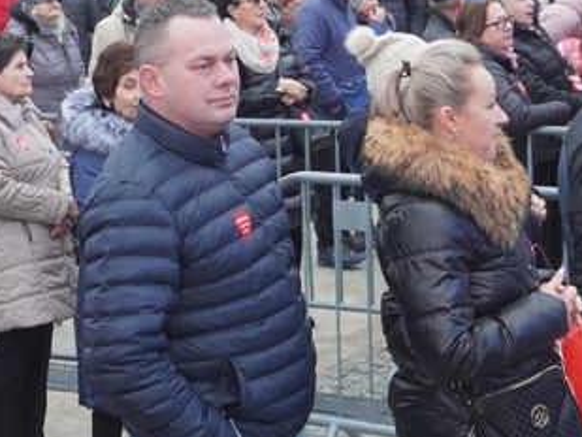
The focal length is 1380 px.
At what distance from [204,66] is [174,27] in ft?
0.40

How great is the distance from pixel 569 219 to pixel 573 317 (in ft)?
2.39

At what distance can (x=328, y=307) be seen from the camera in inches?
258

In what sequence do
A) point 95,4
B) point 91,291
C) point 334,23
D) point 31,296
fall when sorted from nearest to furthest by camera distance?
point 91,291 → point 31,296 → point 334,23 → point 95,4

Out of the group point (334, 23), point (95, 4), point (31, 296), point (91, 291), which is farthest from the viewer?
point (95, 4)

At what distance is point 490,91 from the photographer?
361 cm

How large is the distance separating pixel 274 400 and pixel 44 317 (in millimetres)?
2163

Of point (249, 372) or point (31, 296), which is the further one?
point (31, 296)

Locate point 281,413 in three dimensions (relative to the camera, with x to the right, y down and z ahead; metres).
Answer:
(-0.02, 0.48, 3.47)

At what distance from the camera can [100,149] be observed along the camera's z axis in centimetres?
524

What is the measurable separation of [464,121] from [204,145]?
690 millimetres

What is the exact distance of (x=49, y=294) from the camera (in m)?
5.46

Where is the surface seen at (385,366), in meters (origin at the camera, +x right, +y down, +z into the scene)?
(0.44, 0.68, 6.44)

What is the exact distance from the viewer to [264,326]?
3.43 m

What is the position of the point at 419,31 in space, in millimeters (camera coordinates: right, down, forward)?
(1030, -1507, 11072)

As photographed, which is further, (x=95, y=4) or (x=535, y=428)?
(x=95, y=4)

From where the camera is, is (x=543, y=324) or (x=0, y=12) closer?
(x=543, y=324)

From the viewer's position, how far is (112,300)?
10.7ft

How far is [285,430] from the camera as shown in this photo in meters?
3.50

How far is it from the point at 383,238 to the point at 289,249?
24 cm

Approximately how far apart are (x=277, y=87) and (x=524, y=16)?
56.3 inches

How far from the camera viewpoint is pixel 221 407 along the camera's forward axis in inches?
134

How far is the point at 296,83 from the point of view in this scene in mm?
7761
